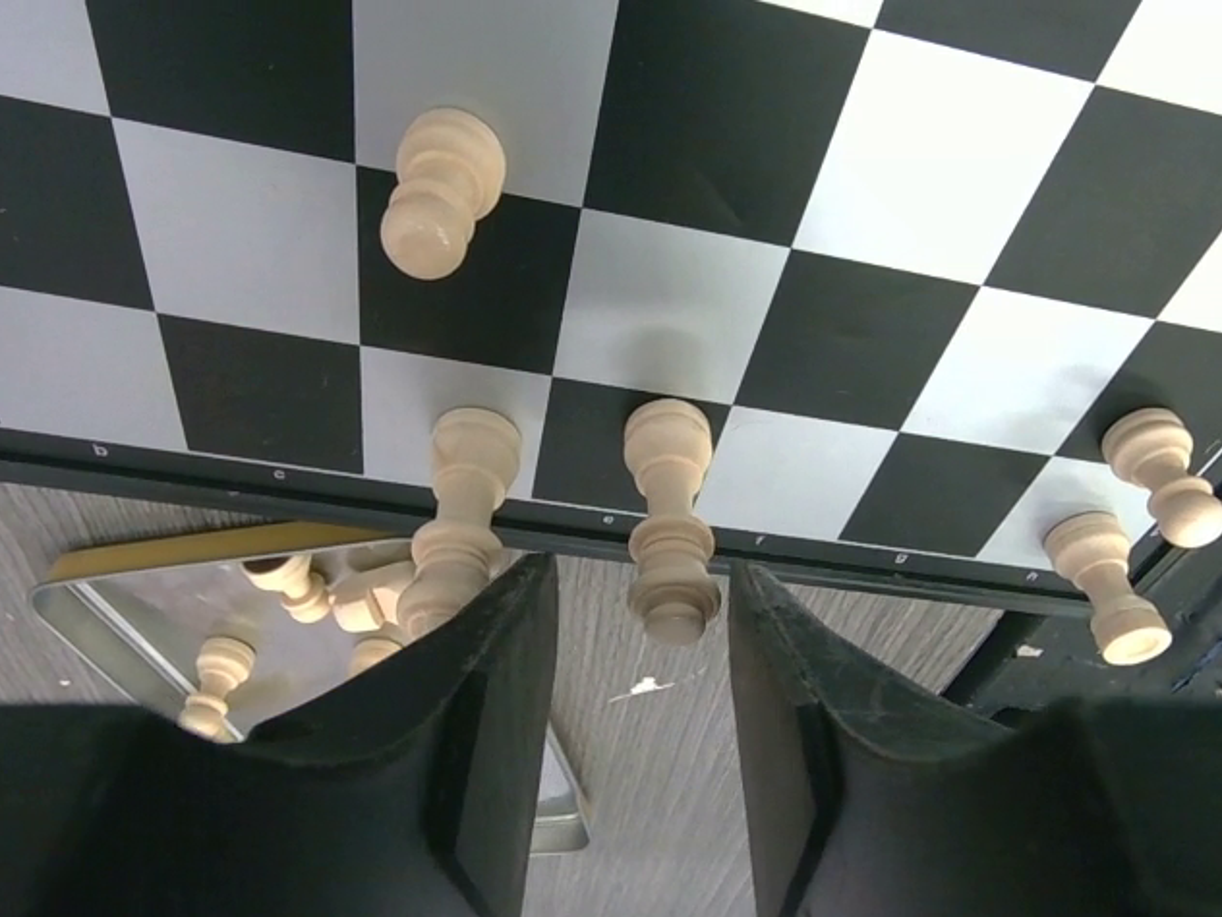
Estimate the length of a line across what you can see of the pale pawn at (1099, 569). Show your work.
Physical span: about 3.4 cm
Edge pixels: (1071, 517), (1148, 658)
Span in the image = sqrt((1148 - 1071)^2 + (658 - 517)^2) = 161 px
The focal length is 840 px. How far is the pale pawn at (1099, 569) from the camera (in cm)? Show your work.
Distance = focal length * physical span / span in the image = 840 * 3.4 / 161 = 17.7 cm
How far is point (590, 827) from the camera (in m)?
0.350
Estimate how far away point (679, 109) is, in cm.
12.5
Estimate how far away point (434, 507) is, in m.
0.186
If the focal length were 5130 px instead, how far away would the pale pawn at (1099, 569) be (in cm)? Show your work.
Distance = focal length * physical span / span in the image = 5130 * 3.4 / 161 = 108.3 cm
